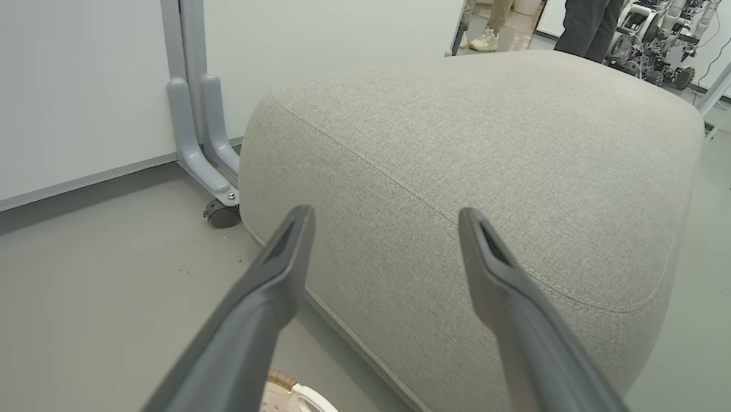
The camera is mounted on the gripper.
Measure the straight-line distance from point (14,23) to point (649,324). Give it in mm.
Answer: 850 mm
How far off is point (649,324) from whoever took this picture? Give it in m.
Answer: 0.296 m
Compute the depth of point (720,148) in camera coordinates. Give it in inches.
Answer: 69.6 in
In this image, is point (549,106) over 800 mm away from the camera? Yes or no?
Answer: no
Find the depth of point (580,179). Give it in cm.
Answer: 39.0 cm
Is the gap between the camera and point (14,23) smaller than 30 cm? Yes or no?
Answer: no
